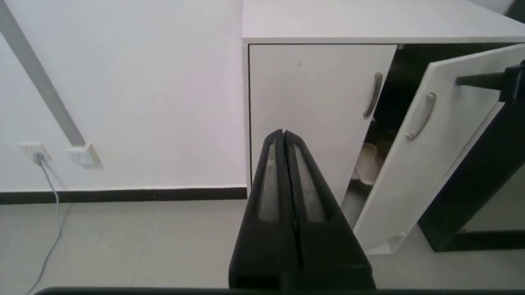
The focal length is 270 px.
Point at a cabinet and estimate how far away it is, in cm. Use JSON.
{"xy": [319, 115], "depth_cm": 58.9}
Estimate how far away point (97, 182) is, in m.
1.150
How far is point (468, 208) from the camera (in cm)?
91.0
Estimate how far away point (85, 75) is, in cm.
82.7
